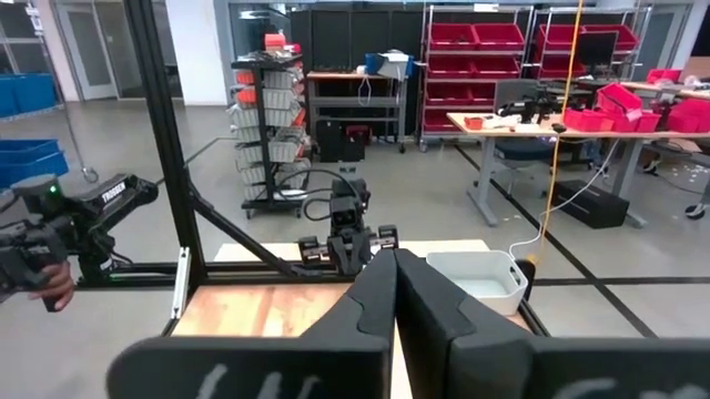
Prompt: Nearer to camera: point 91,103, or point 156,234?
Response: Point 156,234 is nearer the lens.

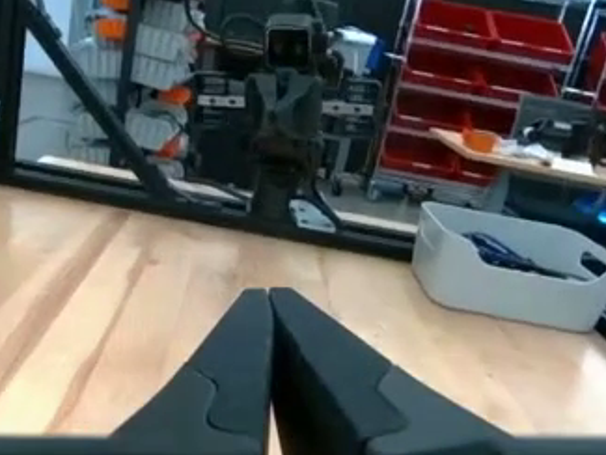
Prompt: Nearer to camera: point 179,329, or point 373,97?
Response: Point 179,329 is nearer the lens.

